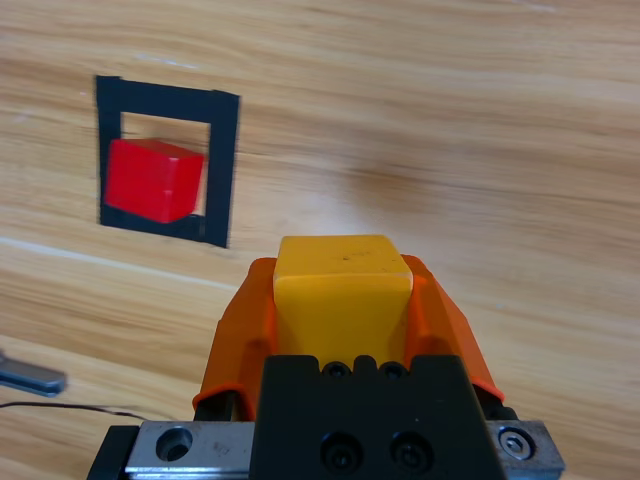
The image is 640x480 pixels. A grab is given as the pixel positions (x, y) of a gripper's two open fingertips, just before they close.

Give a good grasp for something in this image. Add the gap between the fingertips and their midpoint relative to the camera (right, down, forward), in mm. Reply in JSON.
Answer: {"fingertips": [[148, 233], [175, 108]], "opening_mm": 87, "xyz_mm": [-104, -49, 258]}

